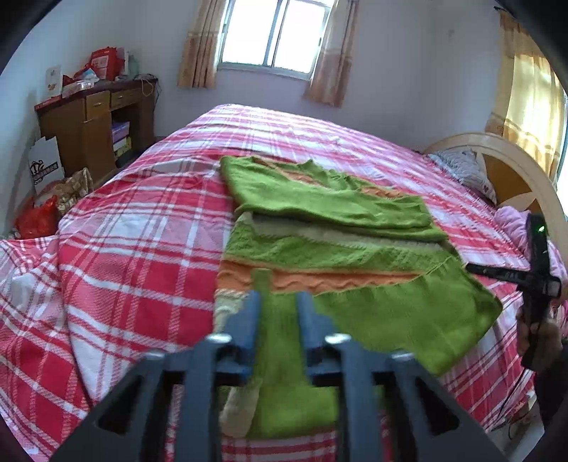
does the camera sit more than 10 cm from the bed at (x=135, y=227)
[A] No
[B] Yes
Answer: [B]
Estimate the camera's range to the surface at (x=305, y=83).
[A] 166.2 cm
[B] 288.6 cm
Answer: [A]
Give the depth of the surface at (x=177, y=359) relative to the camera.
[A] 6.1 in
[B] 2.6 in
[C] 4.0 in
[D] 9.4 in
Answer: [B]
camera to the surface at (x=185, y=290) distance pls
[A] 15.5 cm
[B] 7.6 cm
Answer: [A]
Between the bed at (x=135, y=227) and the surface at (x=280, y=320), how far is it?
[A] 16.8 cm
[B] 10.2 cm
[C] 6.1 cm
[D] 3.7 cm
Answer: [A]
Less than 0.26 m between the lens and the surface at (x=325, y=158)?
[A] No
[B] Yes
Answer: [A]
